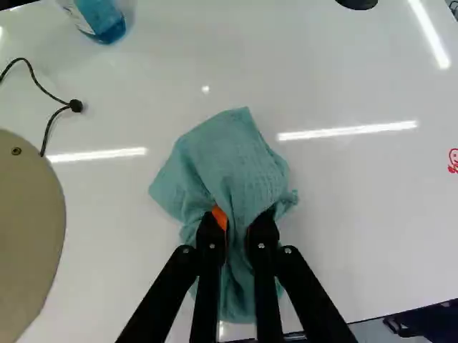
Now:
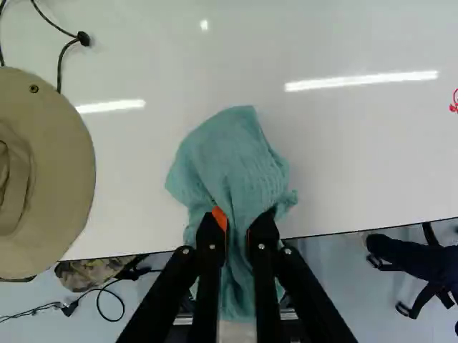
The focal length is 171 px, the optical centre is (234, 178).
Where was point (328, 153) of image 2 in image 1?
[332, 214]
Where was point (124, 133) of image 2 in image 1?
[104, 197]
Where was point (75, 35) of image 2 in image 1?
[67, 102]
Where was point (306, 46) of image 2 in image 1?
[294, 107]
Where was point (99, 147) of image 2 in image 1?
[74, 213]
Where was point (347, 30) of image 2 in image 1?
[332, 92]
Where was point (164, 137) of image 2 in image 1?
[148, 201]
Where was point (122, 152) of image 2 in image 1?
[98, 219]
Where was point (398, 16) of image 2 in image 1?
[380, 76]
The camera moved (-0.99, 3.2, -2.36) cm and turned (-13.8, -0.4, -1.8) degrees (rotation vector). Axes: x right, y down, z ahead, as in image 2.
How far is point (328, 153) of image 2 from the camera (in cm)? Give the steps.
Match in image 1: (332, 214)
Lens distortion: small
Without the rotation = (332, 214) rotated by (13.8, 0.4, 1.8) degrees = (331, 175)
Parallax in y = 175 - 153 = 22 px
Pixels from centre = 175 - 178 = -3 px
Depth = (focal length × move down - pixels from centre × move ahead) / parallax = (171 × 3.2 - (-3) × (-2.36)) / 22 = (547.2 - 7.08) / 22 = 540.12 / 22 = 24.6 cm
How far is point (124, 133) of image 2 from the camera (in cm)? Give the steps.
Match in image 1: (104, 197)
Lens distortion: small
Without the rotation = (104, 197) rotated by (13.8, 0.4, 1.8) degrees = (105, 152)
Parallax in x = 105 - 124 = -19 px
Pixels from centre = 105 - 234 = -129 px
Depth = (focal length × move right - pixels from centre × move ahead) / parallax = (171 × (-0.99) - (-129) × (-2.36)) / (-19) = (-169.29 - 304.44) / (-19) = -473.73 / (-19) = 24.9 cm
